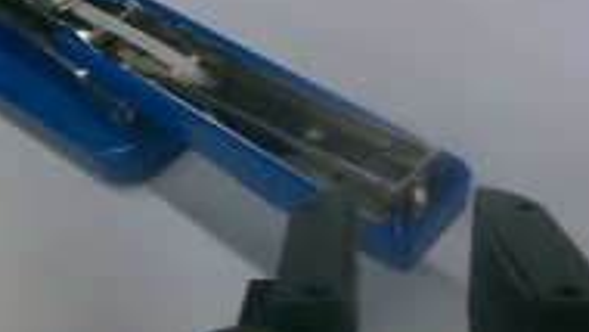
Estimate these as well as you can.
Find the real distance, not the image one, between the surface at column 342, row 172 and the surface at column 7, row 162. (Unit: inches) 4.5 inches
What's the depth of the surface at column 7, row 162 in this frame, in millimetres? 199 millimetres
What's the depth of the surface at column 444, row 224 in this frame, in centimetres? 12.2 centimetres
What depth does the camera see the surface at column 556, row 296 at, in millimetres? 72 millimetres
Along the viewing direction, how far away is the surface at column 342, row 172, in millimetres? 127 millimetres
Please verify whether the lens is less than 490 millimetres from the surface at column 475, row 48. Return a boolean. true
